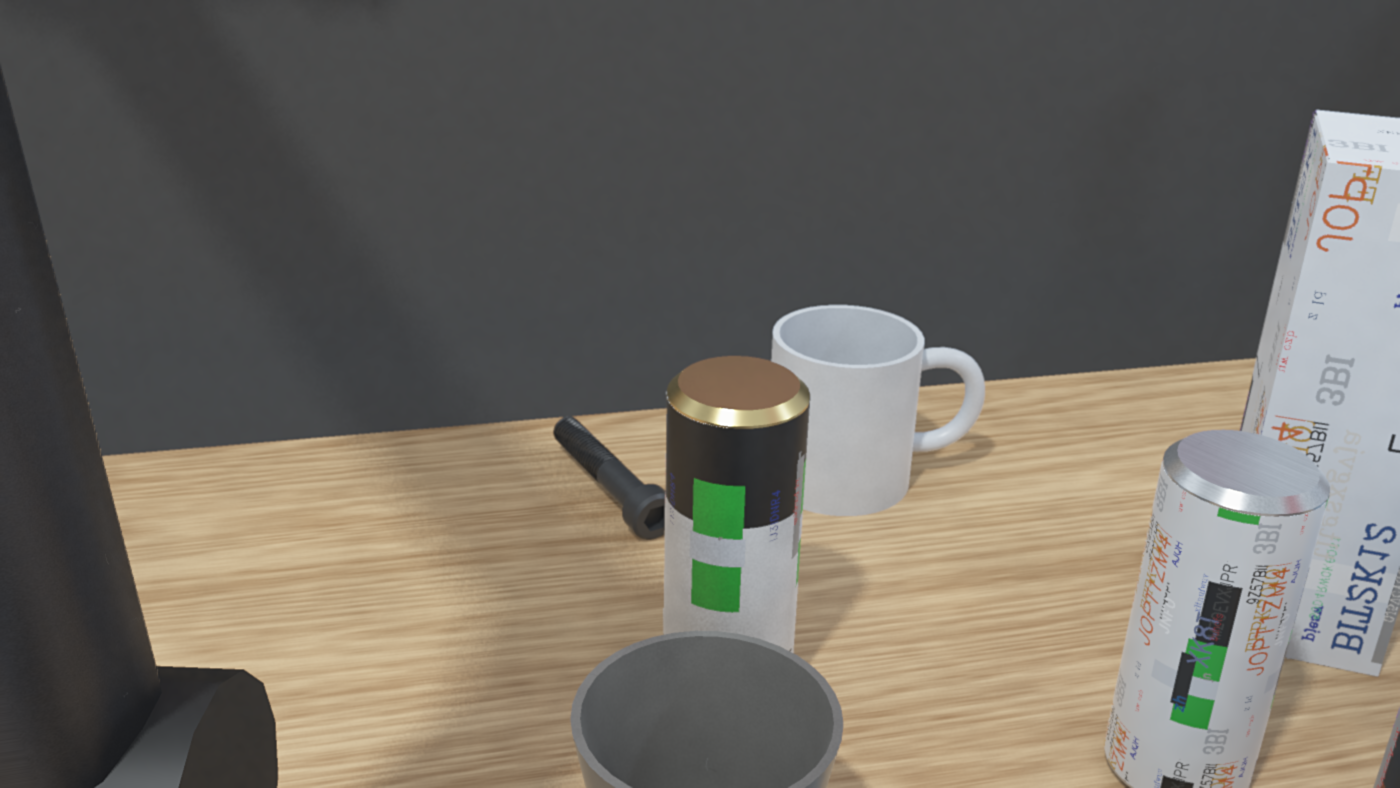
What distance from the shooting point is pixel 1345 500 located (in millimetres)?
534

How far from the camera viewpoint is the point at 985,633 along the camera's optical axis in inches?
22.97

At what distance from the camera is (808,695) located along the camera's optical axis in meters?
0.44

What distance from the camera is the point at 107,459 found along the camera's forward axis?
2.293 feet

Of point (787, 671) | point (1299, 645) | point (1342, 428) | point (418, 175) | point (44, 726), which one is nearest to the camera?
point (44, 726)

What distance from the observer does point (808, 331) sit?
69.3 cm

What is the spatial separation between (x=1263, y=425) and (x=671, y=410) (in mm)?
238

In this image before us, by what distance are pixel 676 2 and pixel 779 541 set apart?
0.42 metres

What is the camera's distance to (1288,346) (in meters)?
0.52

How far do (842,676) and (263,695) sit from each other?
0.898ft

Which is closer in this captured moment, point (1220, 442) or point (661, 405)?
point (1220, 442)

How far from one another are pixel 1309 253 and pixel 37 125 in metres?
0.65

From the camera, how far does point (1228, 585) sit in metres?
0.44

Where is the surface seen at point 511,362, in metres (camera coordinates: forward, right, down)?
(0.880, -0.123, -0.021)

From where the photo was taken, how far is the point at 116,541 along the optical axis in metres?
0.28

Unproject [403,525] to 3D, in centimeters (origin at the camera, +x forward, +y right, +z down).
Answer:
(64.9, -14.3, 6.3)

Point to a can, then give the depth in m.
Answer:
[1213,609], 0.448 m

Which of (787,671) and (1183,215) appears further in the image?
(1183,215)

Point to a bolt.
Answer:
[615,479]
